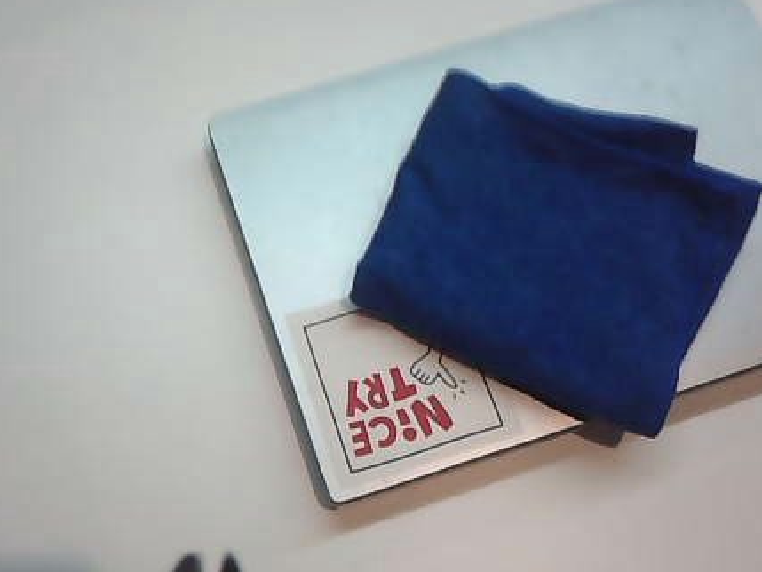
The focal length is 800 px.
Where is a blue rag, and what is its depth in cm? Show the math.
Position in the image: (558, 244)
Edges: (399, 168), (709, 306)
Span in the image = sqrt((709 - 399)**2 + (306 - 168)**2) = 339 px
Real span ~ 16.2 cm
Depth = focal length * real span / span in the image = 800 * 16.2 / 339 = 38.2 cm
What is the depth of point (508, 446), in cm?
37.8
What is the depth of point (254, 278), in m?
0.439
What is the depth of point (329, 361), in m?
0.398
